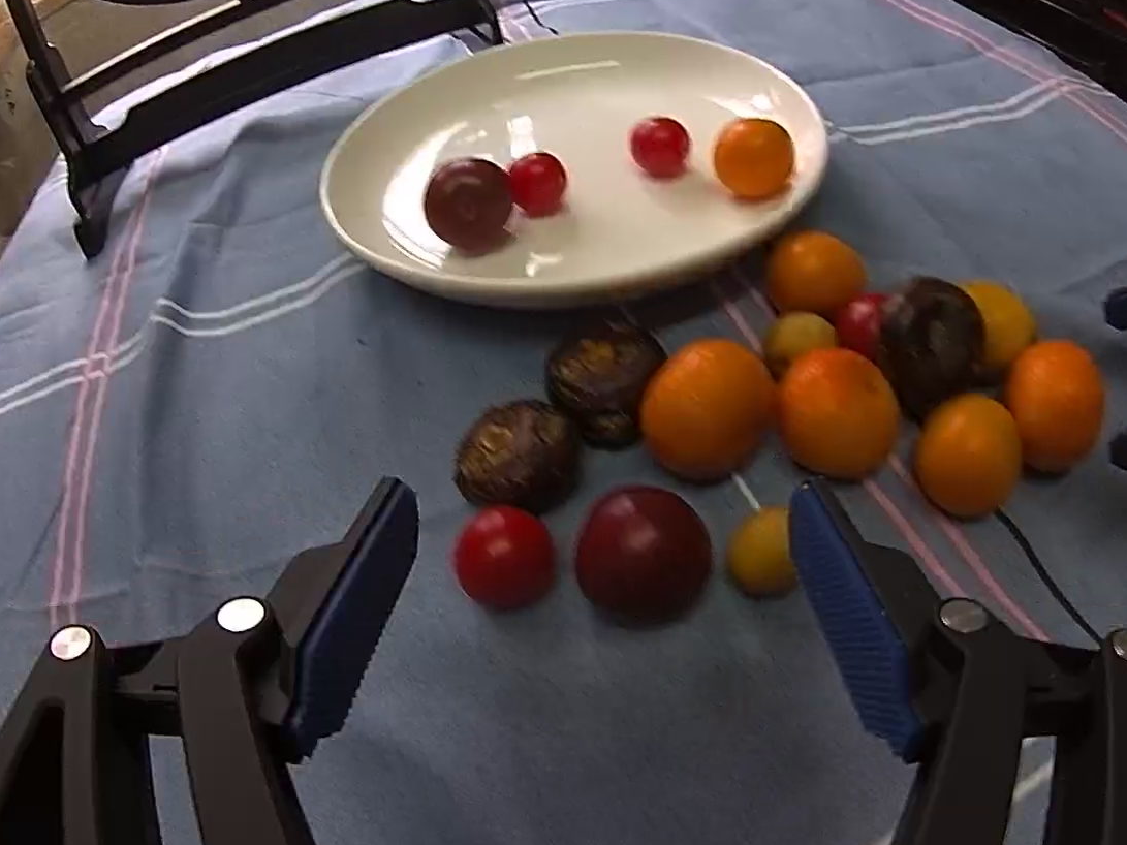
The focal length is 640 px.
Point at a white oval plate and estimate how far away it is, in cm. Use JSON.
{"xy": [630, 233], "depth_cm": 28.6}
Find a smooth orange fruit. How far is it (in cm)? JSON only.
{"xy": [711, 401], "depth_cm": 18.5}
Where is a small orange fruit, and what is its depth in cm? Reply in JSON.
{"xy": [969, 452], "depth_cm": 16.8}
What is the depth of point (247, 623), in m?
0.067
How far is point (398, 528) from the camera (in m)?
0.104
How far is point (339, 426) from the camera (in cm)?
23.0
